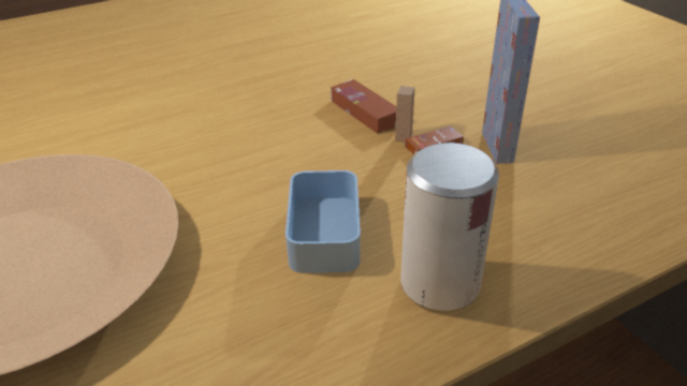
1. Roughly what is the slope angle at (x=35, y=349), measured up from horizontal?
27 degrees
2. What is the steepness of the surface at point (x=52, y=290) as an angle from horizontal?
0 degrees
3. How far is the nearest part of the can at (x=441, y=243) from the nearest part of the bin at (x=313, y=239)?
0.039 m
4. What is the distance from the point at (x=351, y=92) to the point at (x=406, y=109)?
0.102 m
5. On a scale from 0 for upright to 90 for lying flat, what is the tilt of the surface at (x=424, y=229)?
0 degrees
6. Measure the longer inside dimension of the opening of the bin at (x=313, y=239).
0.099 m
